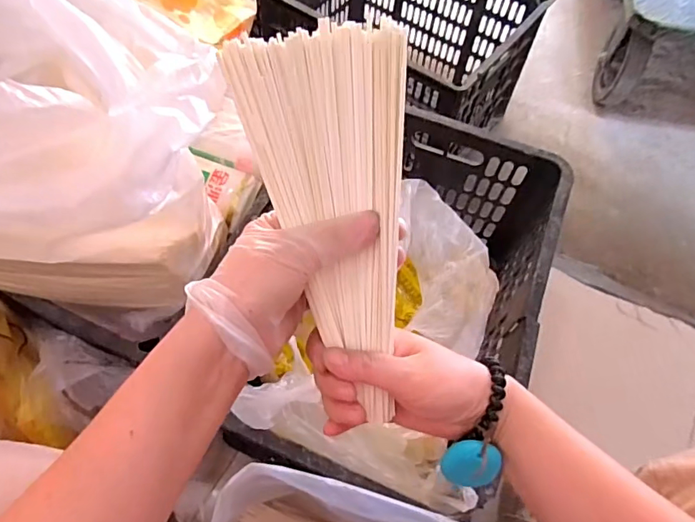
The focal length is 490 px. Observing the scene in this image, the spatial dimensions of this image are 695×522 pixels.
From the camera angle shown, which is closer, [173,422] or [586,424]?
[173,422]

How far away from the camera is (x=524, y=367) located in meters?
0.524

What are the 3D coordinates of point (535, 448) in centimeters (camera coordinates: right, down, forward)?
(11.5, 11.6, 30.0)

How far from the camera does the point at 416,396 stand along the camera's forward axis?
0.986 feet

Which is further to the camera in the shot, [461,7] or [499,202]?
[461,7]

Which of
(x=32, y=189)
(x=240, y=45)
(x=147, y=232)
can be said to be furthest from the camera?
(x=147, y=232)

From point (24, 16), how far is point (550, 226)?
593mm

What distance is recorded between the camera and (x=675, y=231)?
3.471 feet

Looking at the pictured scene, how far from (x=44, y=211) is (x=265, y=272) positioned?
0.607ft

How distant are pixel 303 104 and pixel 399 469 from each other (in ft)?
1.346

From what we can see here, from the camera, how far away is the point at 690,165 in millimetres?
1154

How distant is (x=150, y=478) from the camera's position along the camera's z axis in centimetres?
24.4

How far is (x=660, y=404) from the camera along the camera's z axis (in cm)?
82.5

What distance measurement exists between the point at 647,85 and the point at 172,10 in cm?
118.0

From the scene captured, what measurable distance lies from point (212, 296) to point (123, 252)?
202 millimetres

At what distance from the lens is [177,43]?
39.1cm

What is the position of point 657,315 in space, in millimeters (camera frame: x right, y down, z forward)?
(544, 97, 879)

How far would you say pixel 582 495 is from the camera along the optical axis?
0.933 feet

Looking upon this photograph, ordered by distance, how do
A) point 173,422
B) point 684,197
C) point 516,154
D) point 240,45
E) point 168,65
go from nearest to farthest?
1. point 173,422
2. point 240,45
3. point 168,65
4. point 516,154
5. point 684,197

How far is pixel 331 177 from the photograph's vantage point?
0.295m

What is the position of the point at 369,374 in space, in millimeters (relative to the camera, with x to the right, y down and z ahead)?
(13, 70, 297)

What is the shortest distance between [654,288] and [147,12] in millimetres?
1008

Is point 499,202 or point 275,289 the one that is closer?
point 275,289
